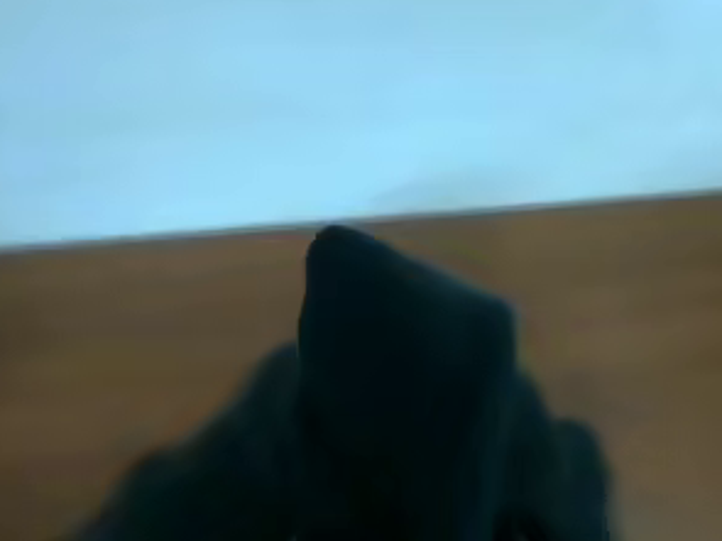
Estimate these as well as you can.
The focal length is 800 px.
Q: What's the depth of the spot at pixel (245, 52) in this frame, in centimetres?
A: 45.5 cm
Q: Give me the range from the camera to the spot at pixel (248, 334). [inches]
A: 22.0 in
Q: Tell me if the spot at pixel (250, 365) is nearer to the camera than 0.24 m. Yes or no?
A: no
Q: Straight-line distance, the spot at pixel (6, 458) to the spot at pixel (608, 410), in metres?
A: 0.399 m
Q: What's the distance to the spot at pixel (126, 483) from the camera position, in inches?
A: 19.4 in
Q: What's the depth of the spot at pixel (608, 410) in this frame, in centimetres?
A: 58.0 cm
